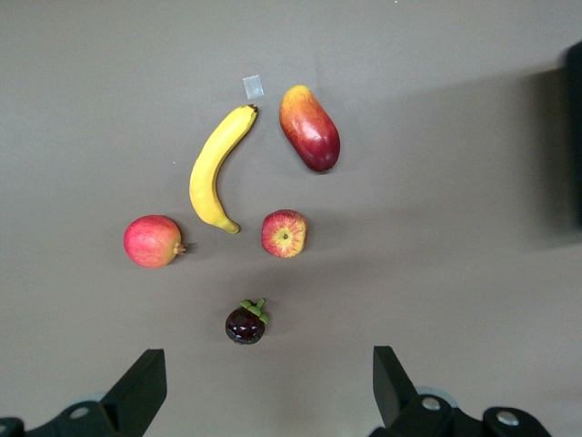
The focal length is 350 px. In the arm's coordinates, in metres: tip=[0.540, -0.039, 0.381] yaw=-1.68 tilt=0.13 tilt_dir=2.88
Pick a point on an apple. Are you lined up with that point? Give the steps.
Apple: at (284, 233)
Where the gripper would land: (291, 213)
Offset right in the picture ≈ -0.009 m
Offset up in the picture ≈ -0.024 m
Picture right, in the arm's axes = (cos(yaw), sin(yaw)) = (cos(-1.68), sin(-1.68)) = (-0.109, -0.994)
Picture up, in the arm's axes = (-sin(yaw), cos(yaw)) = (0.994, -0.109)
Move = offset right · picture right + offset up · picture up = -0.009 · (-0.109, -0.994) + (-0.024) · (0.994, -0.109) = (-0.023, 0.012) m
New position = tip + move = (0.540, -0.039) + (-0.023, 0.012) = (0.517, -0.027) m
Length of the move = √((-0.023)² + 0.012²) = 0.026 m
Lined up (within 0.02 m)? 0.026 ≥ 0.02, so no
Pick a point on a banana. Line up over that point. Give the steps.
Banana: at (216, 169)
Where the gripper would land: (291, 213)
Offset right in the picture ≈ -0.107 m
Offset up in the picture ≈ 0.062 m
Picture right, in the arm's axes = (cos(yaw), sin(yaw)) = (cos(-1.68), sin(-1.68)) = (-0.109, -0.994)
Picture up, in the arm's axes = (-sin(yaw), cos(yaw)) = (0.994, -0.109)
Move = offset right · picture right + offset up · picture up = -0.107 · (-0.109, -0.994) + 0.062 · (0.994, -0.109) = (0.073, 0.100) m
New position = tip + move = (0.540, -0.039) + (0.073, 0.100) = (0.613, 0.061) m
Length of the move = √(0.073² + 0.100²) = 0.124 m
Lined up already (within 0.02 m)? 0.124 ≥ 0.02, so no
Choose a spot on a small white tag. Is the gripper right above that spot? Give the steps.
Small white tag: at (255, 86)
Where the gripper would land: (291, 213)
Offset right in the picture ≈ -0.050 m
Offset up in the picture ≈ 0.179 m
Picture right, in the arm's axes = (cos(yaw), sin(yaw)) = (cos(-1.68), sin(-1.68)) = (-0.109, -0.994)
Picture up, in the arm's axes = (-sin(yaw), cos(yaw)) = (0.994, -0.109)
Move = offset right · picture right + offset up · picture up = -0.050 · (-0.109, -0.994) + 0.179 · (0.994, -0.109) = (0.183, 0.030) m
New position = tip + move = (0.540, -0.039) + (0.183, 0.030) = (0.723, -0.009) m
Length of the move = √(0.183² + 0.030²) = 0.185 m
Lined up (within 0.02 m)? 0.185 ≥ 0.02, so no
